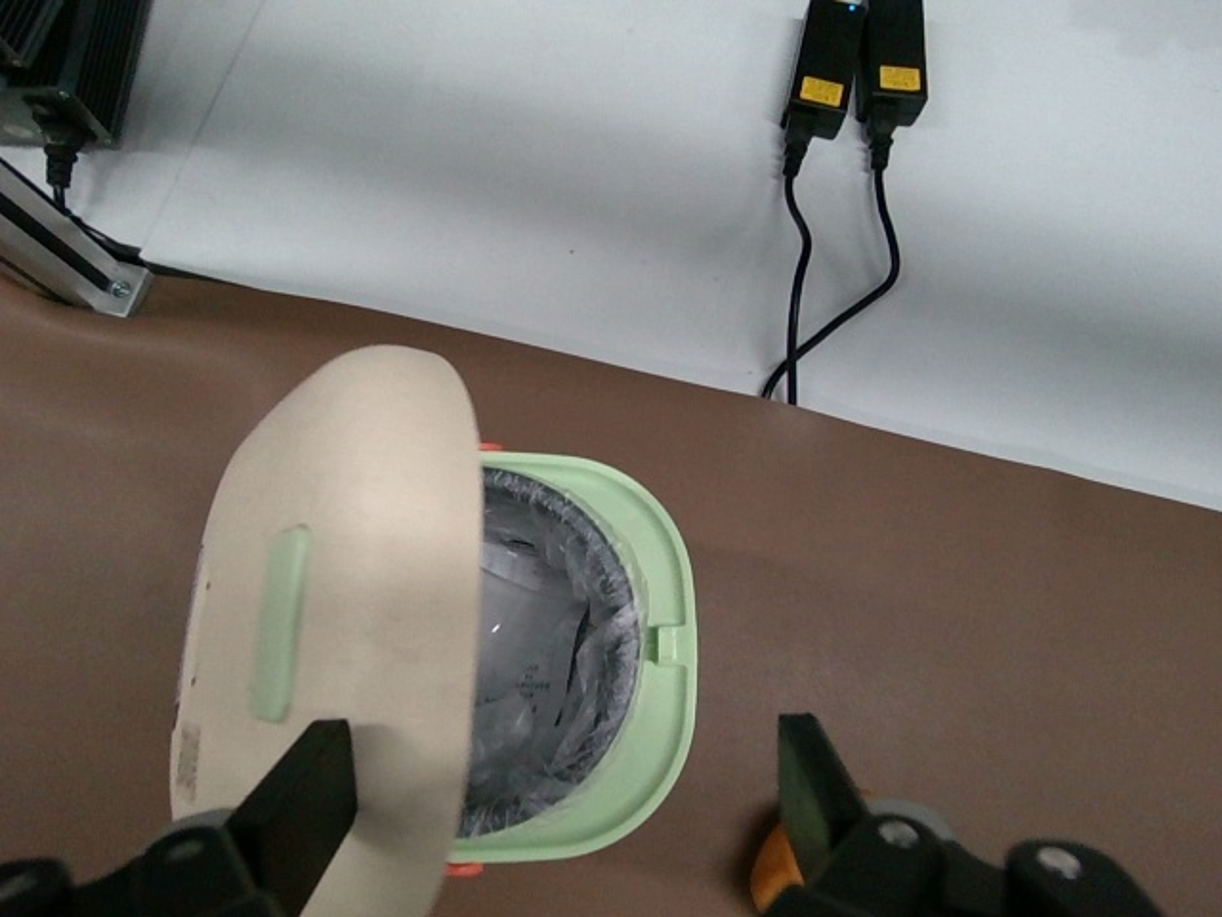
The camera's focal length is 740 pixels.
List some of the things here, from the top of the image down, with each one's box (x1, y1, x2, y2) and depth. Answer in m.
black power adapter: [781, 0, 867, 176], 0.545 m
black power adapter: [855, 0, 928, 170], 0.536 m
black power adapter: [0, 0, 153, 208], 0.500 m
green and beige trash can: [170, 346, 697, 917], 0.153 m

